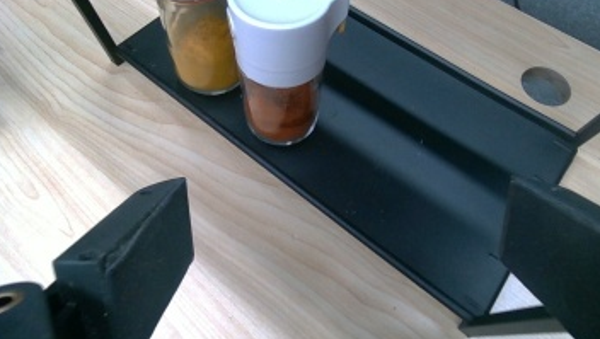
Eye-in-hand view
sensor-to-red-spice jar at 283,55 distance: 8.3 inches
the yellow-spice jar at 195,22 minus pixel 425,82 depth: -3.4 inches
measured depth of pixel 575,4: 52.8 inches
